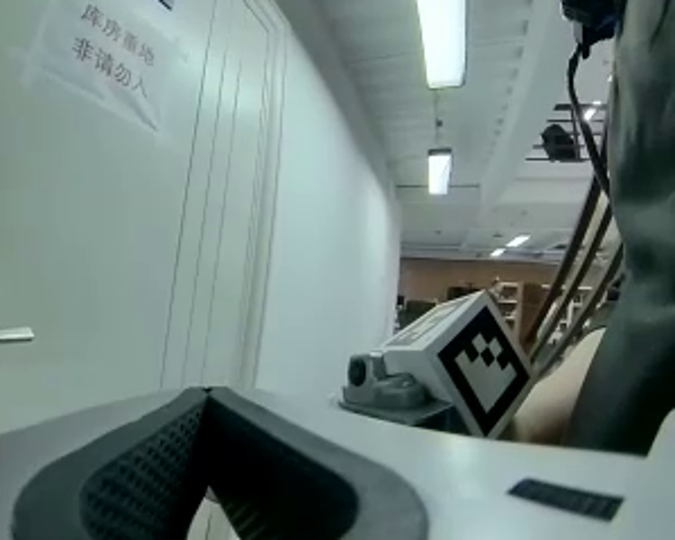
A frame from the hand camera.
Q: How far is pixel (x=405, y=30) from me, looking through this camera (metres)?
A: About 1.74 metres.
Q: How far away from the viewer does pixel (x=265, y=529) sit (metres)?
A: About 0.08 metres.
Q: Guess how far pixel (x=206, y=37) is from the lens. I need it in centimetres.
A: About 71 centimetres.
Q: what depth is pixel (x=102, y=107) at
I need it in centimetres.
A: About 45 centimetres.
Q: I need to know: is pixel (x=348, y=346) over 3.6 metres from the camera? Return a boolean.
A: False
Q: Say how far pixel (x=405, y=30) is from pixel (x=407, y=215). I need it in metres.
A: About 2.70 metres.
